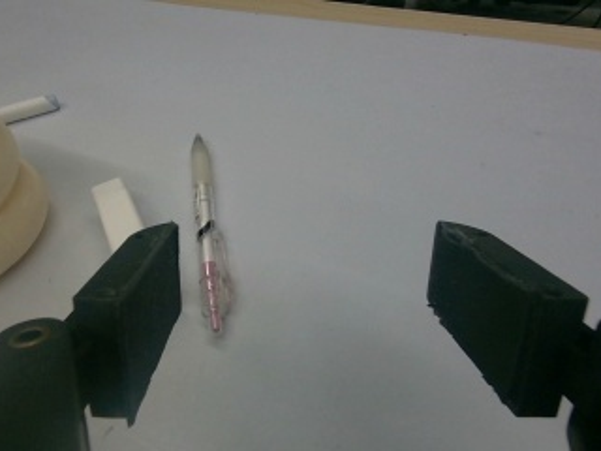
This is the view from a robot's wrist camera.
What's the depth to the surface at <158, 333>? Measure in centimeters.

About 8.2 centimeters.

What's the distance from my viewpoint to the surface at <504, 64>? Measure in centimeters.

32.7 centimeters or so.

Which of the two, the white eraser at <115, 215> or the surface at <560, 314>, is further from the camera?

The white eraser at <115, 215> is further away.

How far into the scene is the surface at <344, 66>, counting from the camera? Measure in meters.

Its depth is about 0.335 meters.

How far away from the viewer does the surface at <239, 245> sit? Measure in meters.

That's 0.219 meters.

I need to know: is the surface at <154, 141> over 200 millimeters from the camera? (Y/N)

Y.

